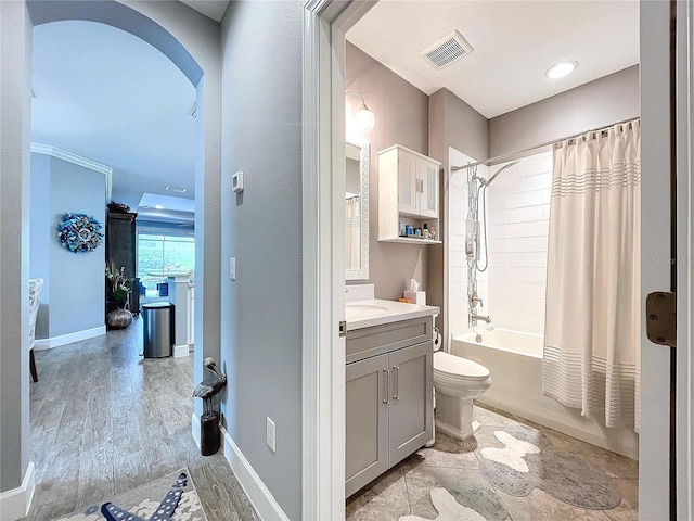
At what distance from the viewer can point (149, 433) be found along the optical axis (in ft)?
6.66

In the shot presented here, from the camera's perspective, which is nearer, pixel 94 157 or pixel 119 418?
pixel 119 418

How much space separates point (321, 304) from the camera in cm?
106

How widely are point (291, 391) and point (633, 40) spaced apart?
314cm

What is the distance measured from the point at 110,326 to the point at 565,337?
21.7ft

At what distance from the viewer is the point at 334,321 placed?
109 centimetres

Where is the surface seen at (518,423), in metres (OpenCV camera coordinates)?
(1.27, 1.20, 2.21)

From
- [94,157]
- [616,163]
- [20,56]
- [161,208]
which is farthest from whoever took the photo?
[161,208]

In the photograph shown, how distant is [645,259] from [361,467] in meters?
1.46

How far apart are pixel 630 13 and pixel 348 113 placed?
6.06 ft

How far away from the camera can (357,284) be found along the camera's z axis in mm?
2201

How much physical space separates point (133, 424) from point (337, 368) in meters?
1.96

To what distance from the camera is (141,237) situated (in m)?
9.20

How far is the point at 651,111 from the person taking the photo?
0.48 metres

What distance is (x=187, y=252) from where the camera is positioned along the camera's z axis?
33.9 ft

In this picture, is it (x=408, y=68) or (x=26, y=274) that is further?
(x=408, y=68)

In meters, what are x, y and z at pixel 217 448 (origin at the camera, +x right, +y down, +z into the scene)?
(-0.79, 1.15, 1.84)

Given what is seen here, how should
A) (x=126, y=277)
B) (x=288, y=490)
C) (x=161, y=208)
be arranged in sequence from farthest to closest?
(x=161, y=208) → (x=126, y=277) → (x=288, y=490)

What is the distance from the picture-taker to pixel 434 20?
197cm

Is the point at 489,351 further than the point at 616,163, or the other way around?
the point at 489,351

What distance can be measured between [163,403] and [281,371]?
6.18 feet

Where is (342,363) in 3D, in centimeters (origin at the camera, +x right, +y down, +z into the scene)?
(-2, 38, 112)

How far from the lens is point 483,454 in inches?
73.0
